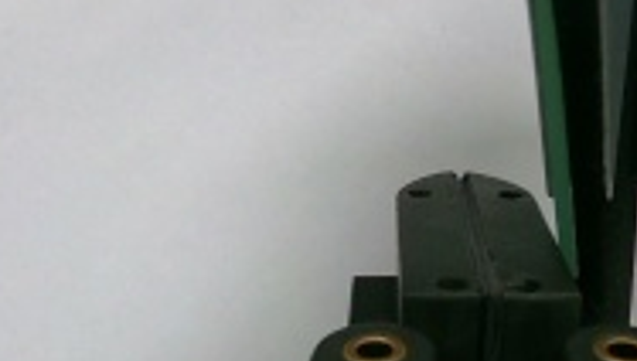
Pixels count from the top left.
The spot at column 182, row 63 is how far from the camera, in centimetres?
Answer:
It's roughly 29.5 cm from the lens.
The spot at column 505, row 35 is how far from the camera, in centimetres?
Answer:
It's roughly 30.0 cm from the lens.
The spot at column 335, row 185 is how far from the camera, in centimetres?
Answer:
It's roughly 24.9 cm from the lens.
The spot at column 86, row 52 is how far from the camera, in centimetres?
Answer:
It's roughly 30.2 cm from the lens.
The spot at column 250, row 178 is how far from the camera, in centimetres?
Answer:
It's roughly 25.3 cm from the lens.
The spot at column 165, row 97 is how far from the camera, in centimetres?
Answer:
It's roughly 28.2 cm from the lens.
